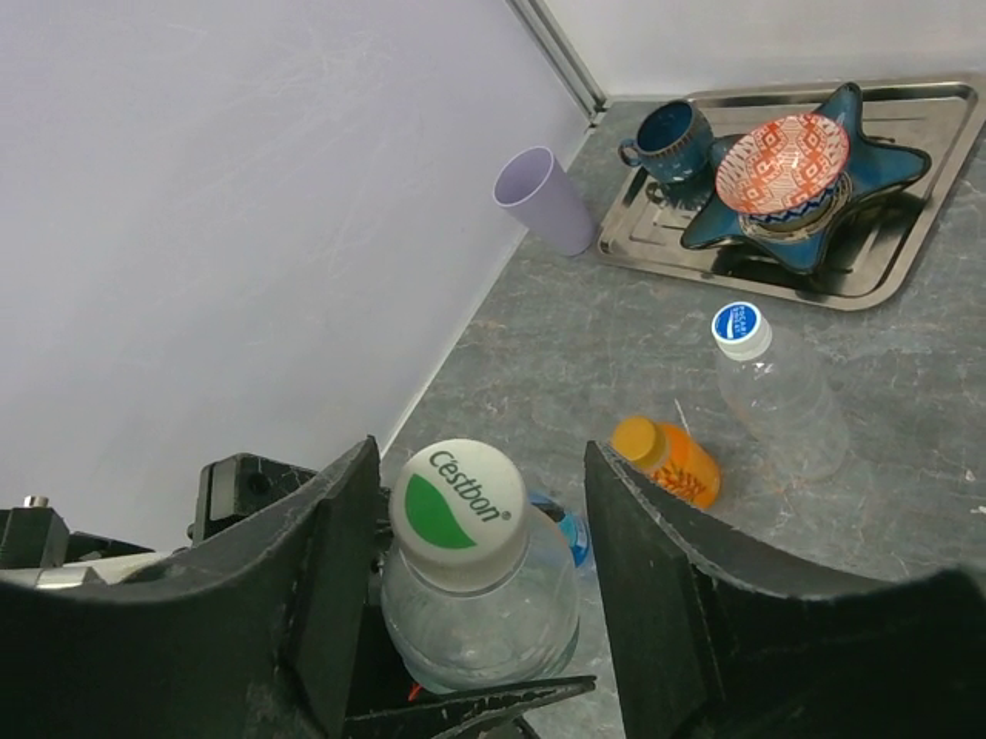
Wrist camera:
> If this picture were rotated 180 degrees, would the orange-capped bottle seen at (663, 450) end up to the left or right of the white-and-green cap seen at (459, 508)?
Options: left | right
left
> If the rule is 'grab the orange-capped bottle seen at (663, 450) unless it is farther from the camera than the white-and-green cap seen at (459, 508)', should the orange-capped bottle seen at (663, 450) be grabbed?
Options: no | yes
no
